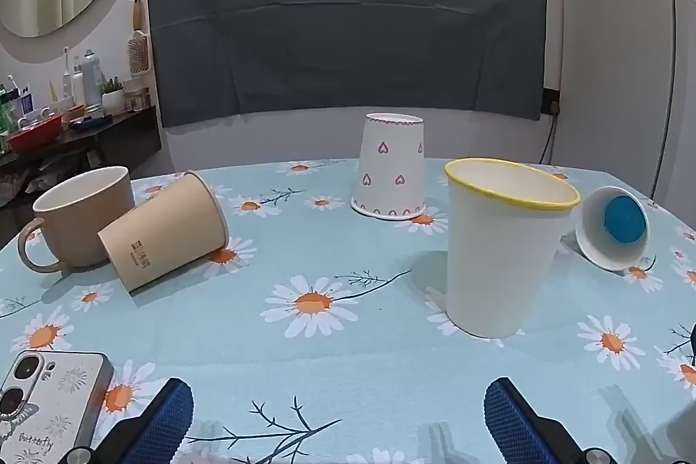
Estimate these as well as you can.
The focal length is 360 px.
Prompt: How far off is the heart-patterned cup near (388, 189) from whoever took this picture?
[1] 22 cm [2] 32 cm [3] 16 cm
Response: [2] 32 cm

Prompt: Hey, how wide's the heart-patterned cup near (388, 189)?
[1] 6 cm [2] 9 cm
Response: [1] 6 cm

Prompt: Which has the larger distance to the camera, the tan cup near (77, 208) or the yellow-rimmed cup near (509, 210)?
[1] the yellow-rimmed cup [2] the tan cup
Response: [2] the tan cup

